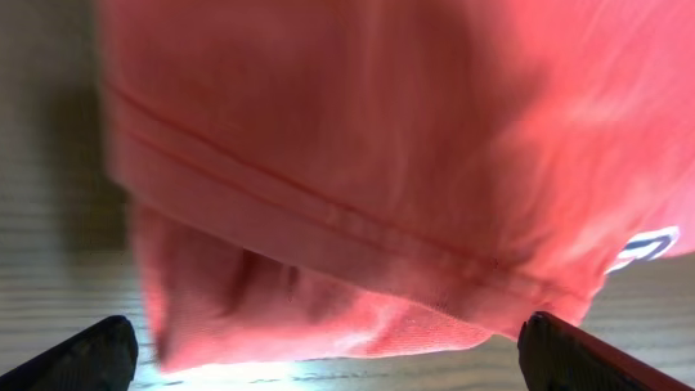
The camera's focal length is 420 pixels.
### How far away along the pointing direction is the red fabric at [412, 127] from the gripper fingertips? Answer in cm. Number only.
5.8

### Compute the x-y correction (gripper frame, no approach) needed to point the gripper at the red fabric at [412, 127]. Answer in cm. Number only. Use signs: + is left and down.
(-2.8, -3.1)

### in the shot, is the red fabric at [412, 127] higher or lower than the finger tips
higher

